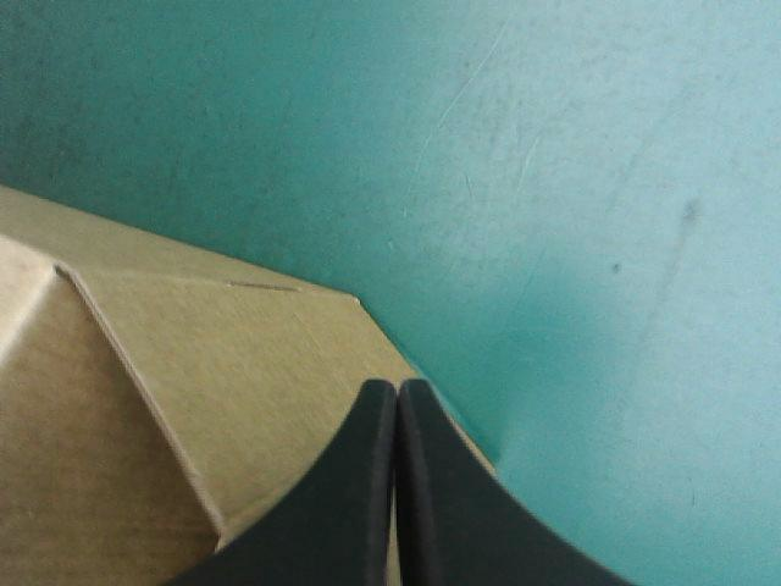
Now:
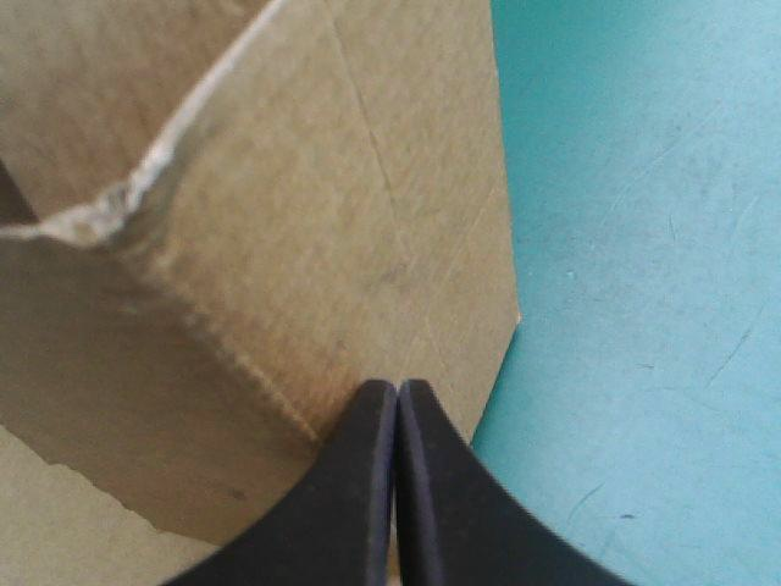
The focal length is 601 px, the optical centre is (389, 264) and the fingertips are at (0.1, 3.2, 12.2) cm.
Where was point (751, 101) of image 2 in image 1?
[532, 19]
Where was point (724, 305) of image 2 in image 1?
[514, 254]
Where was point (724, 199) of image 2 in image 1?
[510, 145]
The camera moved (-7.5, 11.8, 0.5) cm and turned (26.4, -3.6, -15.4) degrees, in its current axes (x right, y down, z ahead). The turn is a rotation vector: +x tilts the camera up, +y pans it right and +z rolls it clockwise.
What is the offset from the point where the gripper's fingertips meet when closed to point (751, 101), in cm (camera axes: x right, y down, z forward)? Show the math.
In image 1: (532, 19)
Lens distortion: small
With the camera's turn undone = (532, 19) rotated by (-26.4, 3.6, 15.4) degrees = (584, 353)
Parallax in y = 353 - 101 = 252 px
Pixels from centre = 353 - 264 = 89 px
Depth = (focal length * move down - pixels from centre * move ahead) / parallax = (601 * 11.8 - 89 * 0.5) / 252 = (7091.8 - 44.5) / 252 = 7047.3 / 252 = 28.0 cm
Right of the camera ≈ 16.7 cm
Down from the camera ≈ -7.5 cm
Offset = (right, down, depth) - fingertips = (16.7, -7.5, 28.0) - (0.1, 3.2, 12.2) = (16.6, -10.7, 15.8) cm
Between the fingers? no
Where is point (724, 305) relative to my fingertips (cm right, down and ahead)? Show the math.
In image 1: (514, 254)
Lens distortion: small
With the camera's turn undone = (514, 254) rotated by (-26.4, 3.6, 15.4) degrees = (529, 595)
Parallax in y = 595 - 305 = 290 px
Pixels from centre = 595 - 264 = 331 px
Depth = (focal length * move down - pixels from centre * move ahead) / parallax = (601 * 11.8 - 331 * 0.5) / 290 = (7091.8 - 165.5) / 290 = 6926.3 / 290 = 23.9 cm
Right of the camera = (x - centre x) * depth / focal length = (724 - 389) * 23.9 / 601 = 13.3 cm
Down from the camera = (y - centre y) * depth / focal length = (305 - 264) * 23.9 / 601 = 1.6 cm
Offset = (right, down, depth) - fingertips = (13.3, 1.6, 23.9) - (0.1, 3.2, 12.2) = (13.2, -1.6, 11.7) cm
Between the fingers? no
